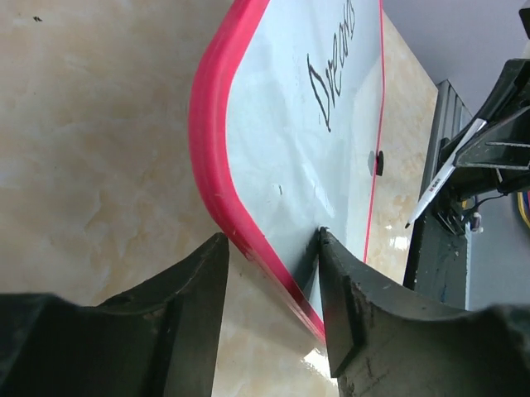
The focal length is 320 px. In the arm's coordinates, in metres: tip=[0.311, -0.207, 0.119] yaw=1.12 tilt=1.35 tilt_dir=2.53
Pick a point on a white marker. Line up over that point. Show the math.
White marker: pixel (442, 175)
Spot straight below the gripper: (271, 240)
Error right in the picture: about 0.219 m
Error up in the picture: about 0.109 m
Picture right, in the arm's axes = (cos(yaw), sin(yaw)) = (cos(1.12), sin(1.12)) = (0.436, 0.900)
Picture up, in the arm's axes = (-sin(yaw), cos(yaw)) = (-0.900, 0.436)
Move = error right * picture right + error up * picture up = 0.219 * (0.436, 0.900) + 0.109 * (-0.900, 0.436) = (-0.003, 0.245) m
Target = tip + move = (0.311, -0.207) + (-0.003, 0.245) = (0.308, 0.038) m
Length of the move = sqrt((-0.003)^2 + 0.245^2) = 0.245 m
Lined up before the move (within 0.02 m)? 0.245 >= 0.02, so no
